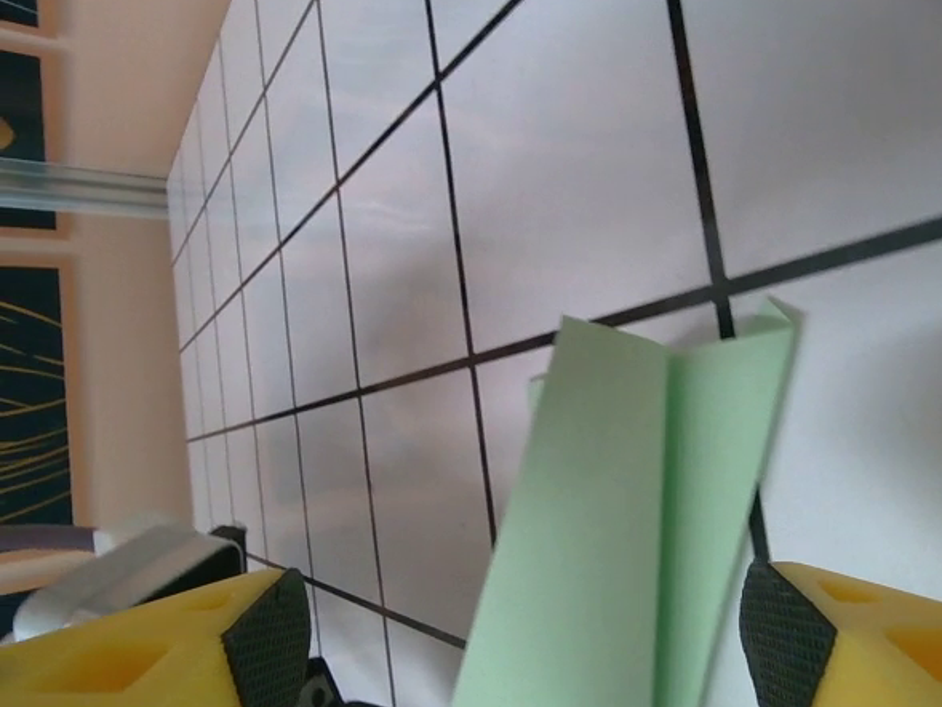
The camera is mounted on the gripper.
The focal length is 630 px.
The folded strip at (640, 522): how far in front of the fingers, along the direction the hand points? Ignoring sideways offset, the folded strip at (640, 522) is ahead of the fingertips along the approach axis by 0.040 m.
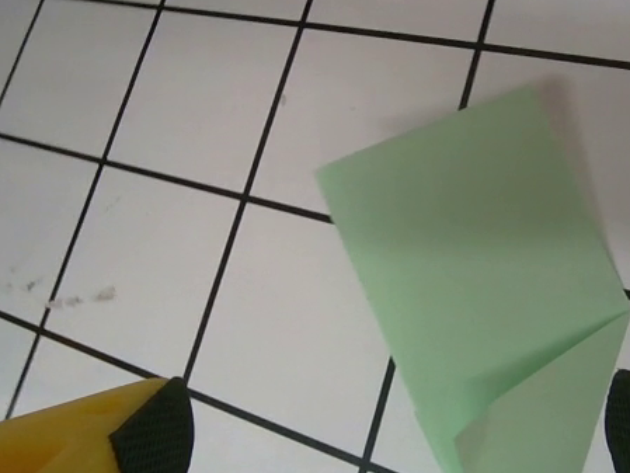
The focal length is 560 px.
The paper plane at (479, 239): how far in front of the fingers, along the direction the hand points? Ignoring sideways offset, the paper plane at (479, 239) is ahead of the fingertips along the approach axis by 0.148 m.
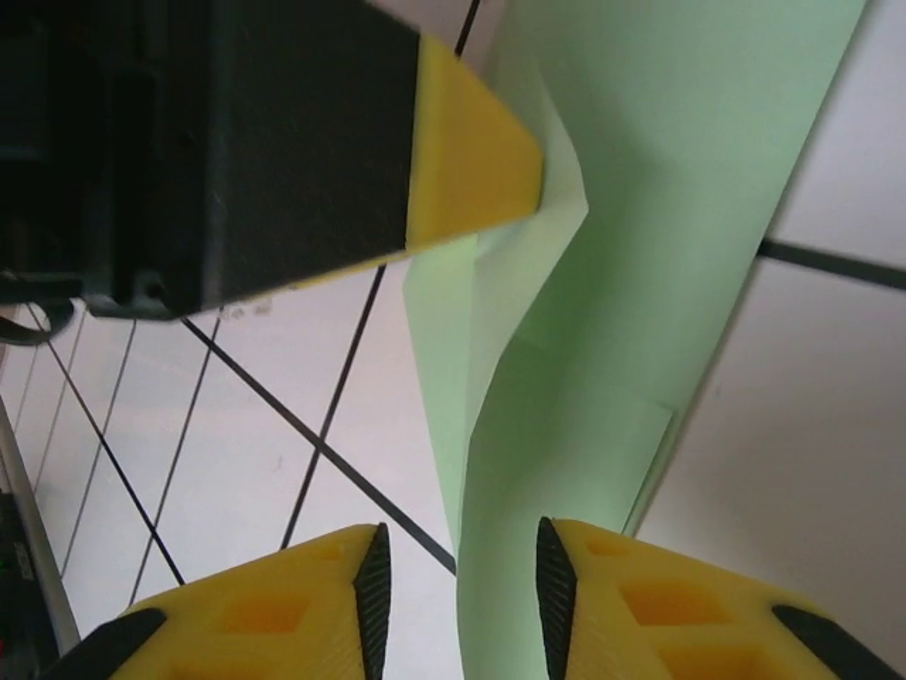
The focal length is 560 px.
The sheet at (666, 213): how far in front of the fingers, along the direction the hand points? Ignoring sideways offset, the sheet at (666, 213) is ahead of the fingertips along the approach axis by 0.057 m.
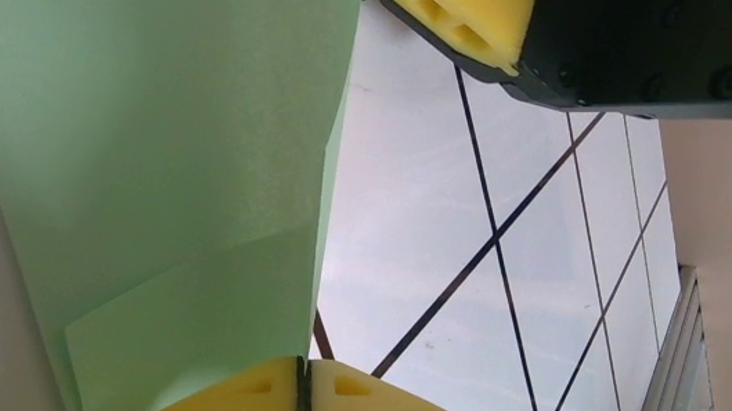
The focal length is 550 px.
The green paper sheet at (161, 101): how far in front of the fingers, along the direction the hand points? Ignoring sideways offset, the green paper sheet at (161, 101) is ahead of the fingertips along the approach axis by 0.029 m.
